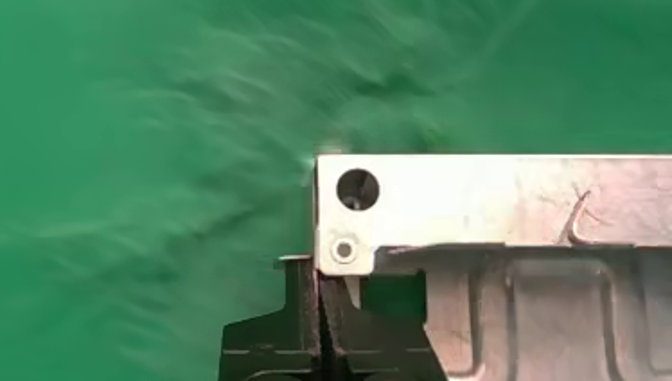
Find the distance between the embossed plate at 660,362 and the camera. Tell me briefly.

Close to 16.3 cm.

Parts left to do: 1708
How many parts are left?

1708 parts

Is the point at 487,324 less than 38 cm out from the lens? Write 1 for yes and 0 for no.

1

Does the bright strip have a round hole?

Yes, there is a round hole near its corner.

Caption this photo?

Gripper at a metal part's corner

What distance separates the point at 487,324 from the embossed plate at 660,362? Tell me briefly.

Somewhere around 3.6 cm.

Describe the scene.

A silvery metal part with a flat bright edge and a stamped, ridged panel lies on a green surface. Dark gripper jaws reach in from the bottom, next to the part's corner. The green background looks streaky and smeared.

